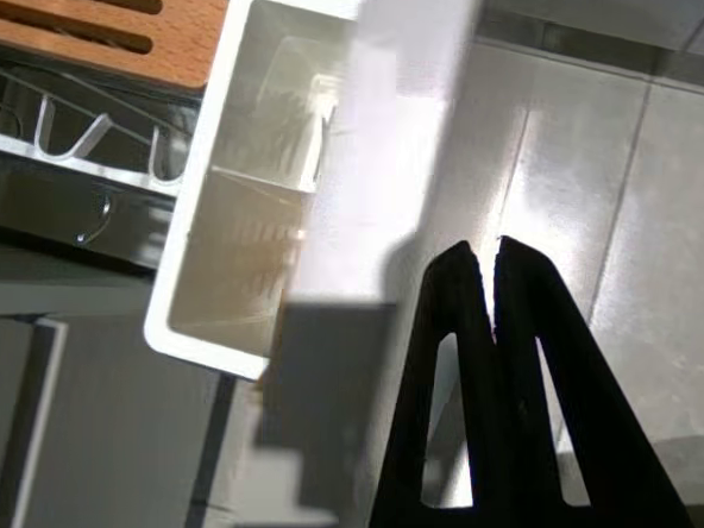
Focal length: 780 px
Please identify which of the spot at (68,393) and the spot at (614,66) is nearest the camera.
the spot at (68,393)

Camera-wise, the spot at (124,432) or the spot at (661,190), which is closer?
the spot at (124,432)

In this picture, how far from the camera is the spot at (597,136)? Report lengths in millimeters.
867 mm

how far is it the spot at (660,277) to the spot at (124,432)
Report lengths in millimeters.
575 mm

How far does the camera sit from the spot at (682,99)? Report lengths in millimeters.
848 mm

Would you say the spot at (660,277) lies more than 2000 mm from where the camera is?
no

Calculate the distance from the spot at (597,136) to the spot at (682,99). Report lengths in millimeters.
102 mm

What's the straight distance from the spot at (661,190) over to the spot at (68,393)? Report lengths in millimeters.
638 mm

